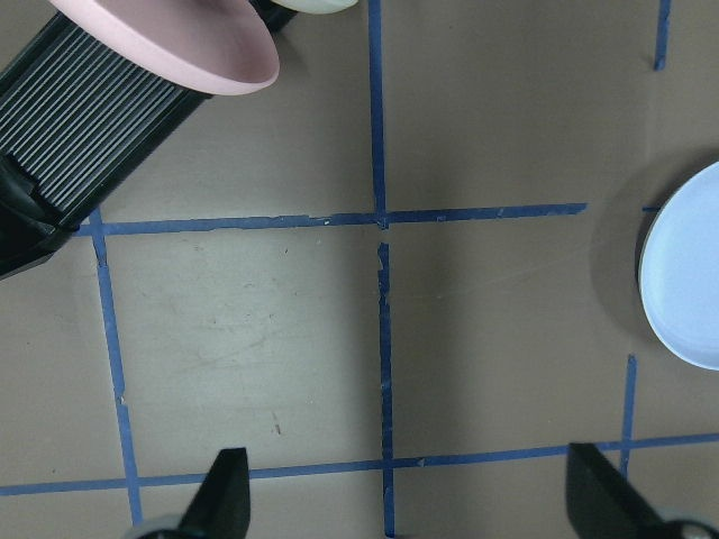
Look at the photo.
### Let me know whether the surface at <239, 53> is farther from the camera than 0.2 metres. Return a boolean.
true

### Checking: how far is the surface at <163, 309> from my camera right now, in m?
0.458 metres

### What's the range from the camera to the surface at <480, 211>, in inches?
18.2 inches

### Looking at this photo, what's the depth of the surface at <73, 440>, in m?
0.477 metres

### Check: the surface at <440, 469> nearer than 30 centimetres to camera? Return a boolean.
false

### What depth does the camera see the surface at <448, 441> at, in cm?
50.9 centimetres

